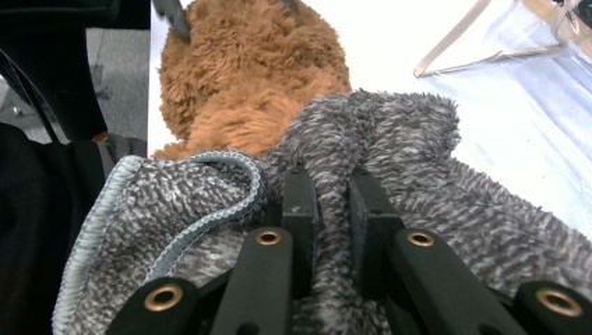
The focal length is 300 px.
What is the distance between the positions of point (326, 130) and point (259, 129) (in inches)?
1.89

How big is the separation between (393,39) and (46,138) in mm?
1255

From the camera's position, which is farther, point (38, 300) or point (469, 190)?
point (38, 300)

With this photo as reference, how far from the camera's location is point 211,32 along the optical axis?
0.180 metres

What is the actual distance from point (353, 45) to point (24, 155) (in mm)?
375

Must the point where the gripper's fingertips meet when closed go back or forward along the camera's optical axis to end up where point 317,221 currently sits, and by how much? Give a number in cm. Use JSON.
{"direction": "back", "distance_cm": 3.2}

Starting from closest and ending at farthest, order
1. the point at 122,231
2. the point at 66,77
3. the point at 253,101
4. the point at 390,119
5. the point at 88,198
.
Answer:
the point at 122,231
the point at 390,119
the point at 253,101
the point at 88,198
the point at 66,77

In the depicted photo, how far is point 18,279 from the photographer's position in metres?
0.244

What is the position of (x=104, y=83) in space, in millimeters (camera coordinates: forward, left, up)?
(1308, 832, 367)

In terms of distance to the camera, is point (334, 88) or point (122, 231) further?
point (334, 88)

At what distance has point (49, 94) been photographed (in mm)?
436

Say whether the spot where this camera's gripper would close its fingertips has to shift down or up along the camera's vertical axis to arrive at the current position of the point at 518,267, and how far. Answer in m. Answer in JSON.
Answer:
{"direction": "down", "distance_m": 0.019}

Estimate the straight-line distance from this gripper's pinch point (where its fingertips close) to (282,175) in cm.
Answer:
1.4

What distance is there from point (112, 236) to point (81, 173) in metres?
0.330

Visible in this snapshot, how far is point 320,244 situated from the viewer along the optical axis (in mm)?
84

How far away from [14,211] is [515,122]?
476mm

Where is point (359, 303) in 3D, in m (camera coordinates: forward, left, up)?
(0.077, -0.016, -0.035)

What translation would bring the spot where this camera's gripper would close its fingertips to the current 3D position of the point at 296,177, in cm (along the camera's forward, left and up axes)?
(-1.7, 0.9, 0.3)

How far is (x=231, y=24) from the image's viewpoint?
0.594 feet

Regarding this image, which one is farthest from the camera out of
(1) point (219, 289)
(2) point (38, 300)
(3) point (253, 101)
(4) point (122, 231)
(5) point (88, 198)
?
(5) point (88, 198)

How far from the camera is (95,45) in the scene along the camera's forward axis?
1.457 meters

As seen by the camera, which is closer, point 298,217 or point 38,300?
point 298,217

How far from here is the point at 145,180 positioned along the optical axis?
0.303 feet

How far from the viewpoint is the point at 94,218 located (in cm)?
8.6

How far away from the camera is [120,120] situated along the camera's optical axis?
119.1cm

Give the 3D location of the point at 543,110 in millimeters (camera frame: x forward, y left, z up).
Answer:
(311, -256, 58)

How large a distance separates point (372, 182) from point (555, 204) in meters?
0.250
